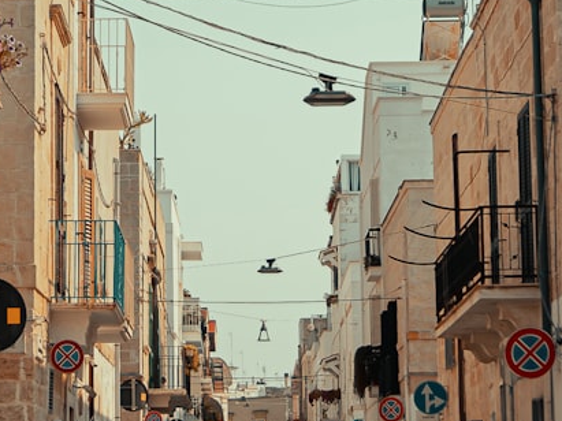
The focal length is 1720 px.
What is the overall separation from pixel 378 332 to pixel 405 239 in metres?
11.2

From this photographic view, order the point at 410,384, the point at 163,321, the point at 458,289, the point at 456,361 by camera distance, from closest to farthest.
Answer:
the point at 458,289, the point at 456,361, the point at 410,384, the point at 163,321

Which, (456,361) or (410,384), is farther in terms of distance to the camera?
(410,384)

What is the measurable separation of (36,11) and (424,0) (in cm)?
3065

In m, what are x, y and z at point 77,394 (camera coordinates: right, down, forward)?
(-3.17, 2.86, 26.55)

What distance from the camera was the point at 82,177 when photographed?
27.8 m

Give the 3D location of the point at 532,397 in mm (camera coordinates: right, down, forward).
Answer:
(3352, 2493, 23096)

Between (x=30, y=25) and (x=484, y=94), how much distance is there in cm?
765

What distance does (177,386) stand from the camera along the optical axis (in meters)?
60.5

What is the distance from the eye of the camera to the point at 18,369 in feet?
67.2

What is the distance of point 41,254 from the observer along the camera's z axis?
21732mm

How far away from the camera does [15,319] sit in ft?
47.7

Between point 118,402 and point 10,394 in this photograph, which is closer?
point 10,394

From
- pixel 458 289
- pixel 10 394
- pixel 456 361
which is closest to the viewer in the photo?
pixel 10 394

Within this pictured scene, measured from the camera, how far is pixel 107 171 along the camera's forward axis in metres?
33.7

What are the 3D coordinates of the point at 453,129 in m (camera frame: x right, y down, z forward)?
(3.06, -1.44, 30.86)

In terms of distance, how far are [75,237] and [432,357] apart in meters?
18.0

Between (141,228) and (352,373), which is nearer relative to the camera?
(141,228)

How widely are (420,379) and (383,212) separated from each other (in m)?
11.1

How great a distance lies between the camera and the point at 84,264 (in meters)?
23.8

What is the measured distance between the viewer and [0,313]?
14.7 meters

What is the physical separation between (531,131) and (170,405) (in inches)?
1066

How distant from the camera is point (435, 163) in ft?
112
